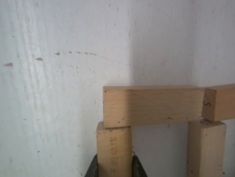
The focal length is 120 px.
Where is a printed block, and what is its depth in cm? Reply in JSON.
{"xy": [114, 173], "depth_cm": 8.3}
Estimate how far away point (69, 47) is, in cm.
8.0
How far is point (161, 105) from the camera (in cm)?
8.4
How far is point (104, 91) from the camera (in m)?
0.076
